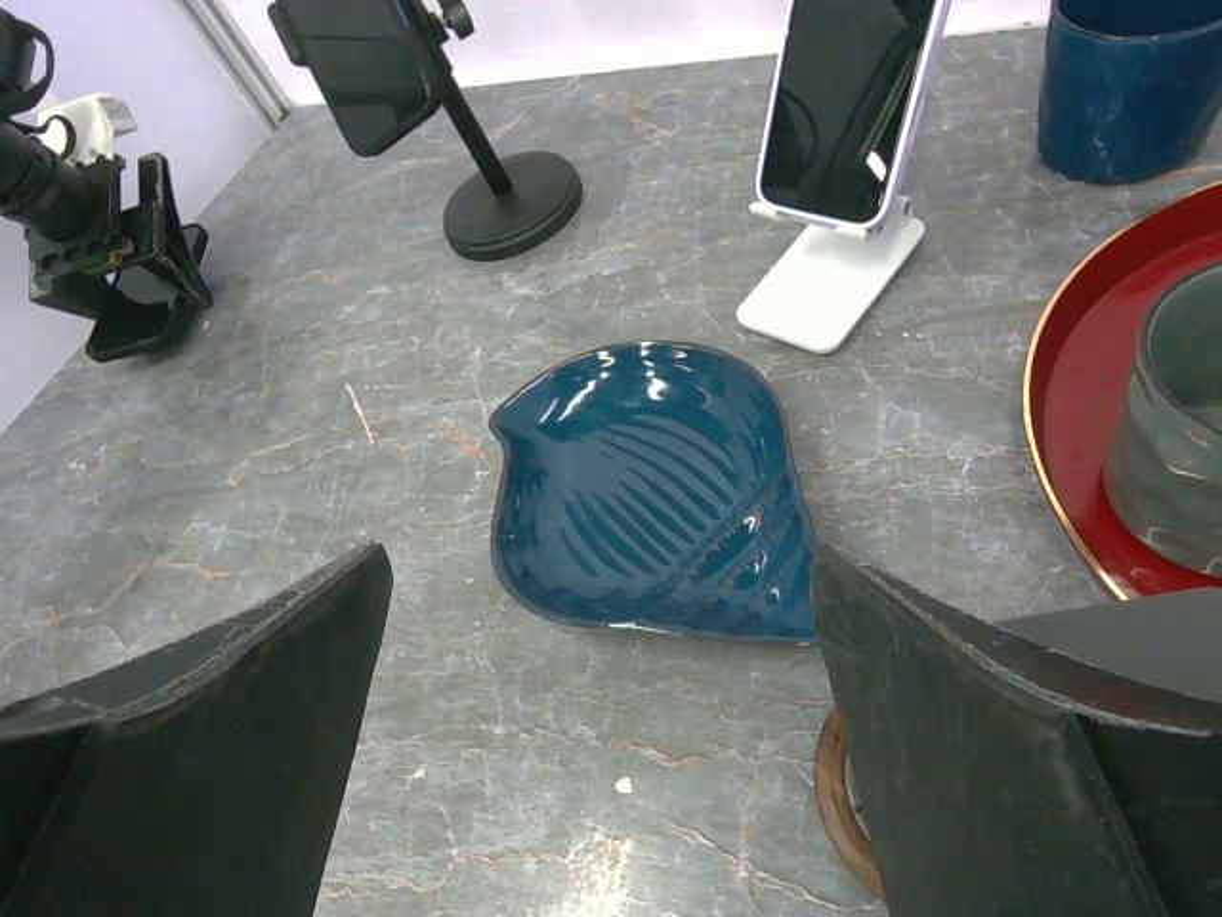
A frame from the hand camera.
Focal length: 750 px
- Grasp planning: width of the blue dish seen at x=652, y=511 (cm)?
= 14.9
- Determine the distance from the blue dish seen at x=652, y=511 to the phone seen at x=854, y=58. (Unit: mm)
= 234
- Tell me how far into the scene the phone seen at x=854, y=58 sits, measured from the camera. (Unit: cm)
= 34.6
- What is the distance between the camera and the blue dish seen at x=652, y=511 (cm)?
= 37.1
